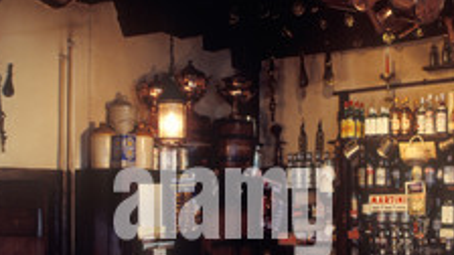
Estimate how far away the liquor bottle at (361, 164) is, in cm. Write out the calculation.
Edge pixels: (361, 146), (361, 188)
Physical size: about 39.0 cm
Size in pixels = 188 - 146 = 42 px
Focal length: about 720 px
Depth = focal length * physical size / size in pixels = 720 * 39.0 / 42 = 668.6 cm
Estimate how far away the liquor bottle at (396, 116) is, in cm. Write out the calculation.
Edge pixels: (396, 100), (395, 137)
Physical size: about 32.1 cm
Size in pixels = sqrt((396 - 395)^2 + (137 - 100)^2) = 37 px
Depth = focal length * physical size / size in pixels = 720 * 32.1 / 37 = 624.6 cm
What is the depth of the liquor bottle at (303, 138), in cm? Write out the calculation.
Edge pixels: (303, 121), (303, 155)
Physical size: about 34.1 cm
Size in pixels = 155 - 121 = 34 px
Depth = focal length * physical size / size in pixels = 720 * 34.1 / 34 = 722.1 cm
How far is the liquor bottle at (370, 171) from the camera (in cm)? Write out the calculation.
Edge pixels: (369, 156), (369, 189)
Physical size: about 29.7 cm
Size in pixels = 189 - 156 = 33 px
Depth = focal length * physical size / size in pixels = 720 * 29.7 / 33 = 648.0 cm
